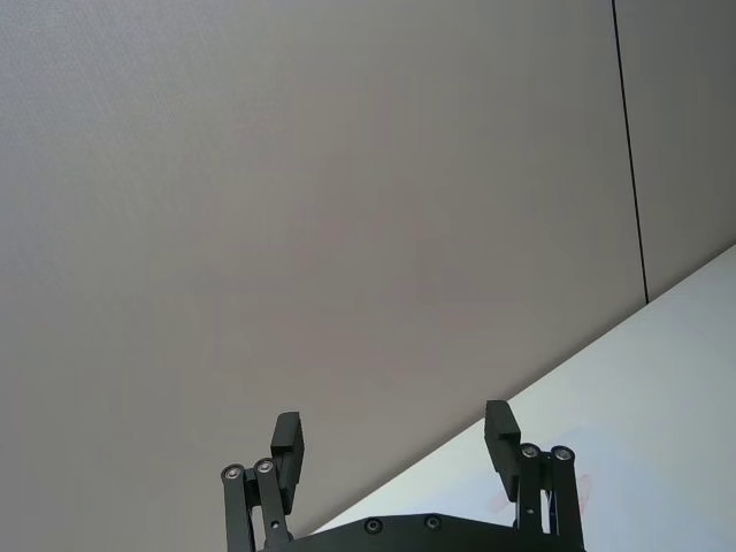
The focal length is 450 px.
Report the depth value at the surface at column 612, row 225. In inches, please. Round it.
20 inches.
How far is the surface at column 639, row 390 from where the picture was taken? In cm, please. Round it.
42 centimeters.
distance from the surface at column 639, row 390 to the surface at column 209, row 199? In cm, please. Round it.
41 centimeters.
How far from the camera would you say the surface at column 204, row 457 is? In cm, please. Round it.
34 centimeters.
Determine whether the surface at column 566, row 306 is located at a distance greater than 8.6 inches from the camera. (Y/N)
Y.
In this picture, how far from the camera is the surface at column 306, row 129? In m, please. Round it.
0.34 meters.
